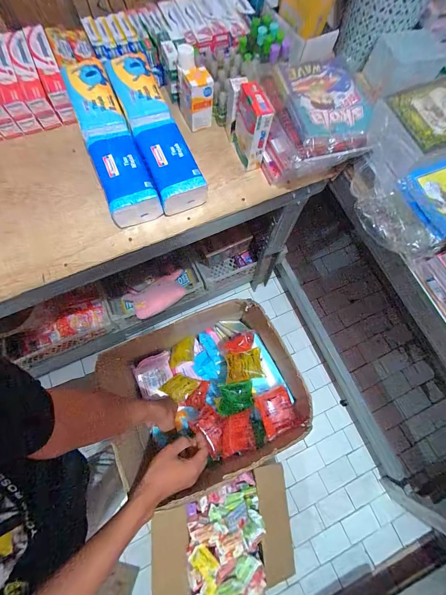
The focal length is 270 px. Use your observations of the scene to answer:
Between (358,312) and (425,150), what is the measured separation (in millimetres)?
971

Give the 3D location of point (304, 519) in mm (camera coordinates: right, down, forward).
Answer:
(338, 926, 1108)

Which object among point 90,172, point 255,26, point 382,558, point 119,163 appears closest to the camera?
point 119,163

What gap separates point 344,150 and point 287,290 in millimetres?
898

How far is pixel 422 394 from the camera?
1240 mm

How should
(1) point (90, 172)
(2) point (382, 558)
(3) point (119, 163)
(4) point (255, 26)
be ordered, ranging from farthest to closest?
(2) point (382, 558) → (4) point (255, 26) → (1) point (90, 172) → (3) point (119, 163)

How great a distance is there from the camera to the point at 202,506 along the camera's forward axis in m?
0.94

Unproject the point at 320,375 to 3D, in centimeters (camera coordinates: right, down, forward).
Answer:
(46.9, 37.5, 128.6)

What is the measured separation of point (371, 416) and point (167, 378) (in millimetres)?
1026

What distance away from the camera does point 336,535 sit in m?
1.09

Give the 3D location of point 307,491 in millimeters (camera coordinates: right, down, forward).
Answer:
(362, 832, 1139)

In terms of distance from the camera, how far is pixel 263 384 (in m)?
0.59

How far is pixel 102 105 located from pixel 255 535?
4.307ft

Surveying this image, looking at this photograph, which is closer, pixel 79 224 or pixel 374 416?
pixel 79 224

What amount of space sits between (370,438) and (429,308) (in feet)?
2.15

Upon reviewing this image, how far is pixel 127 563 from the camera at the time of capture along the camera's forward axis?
1027 mm

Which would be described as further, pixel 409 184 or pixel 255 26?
pixel 255 26

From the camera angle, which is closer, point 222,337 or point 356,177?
point 356,177

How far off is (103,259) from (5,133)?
39.7cm

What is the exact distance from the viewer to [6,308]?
0.55 meters

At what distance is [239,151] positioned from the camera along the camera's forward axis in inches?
25.62

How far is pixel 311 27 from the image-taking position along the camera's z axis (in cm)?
65.6

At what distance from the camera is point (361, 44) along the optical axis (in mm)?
708
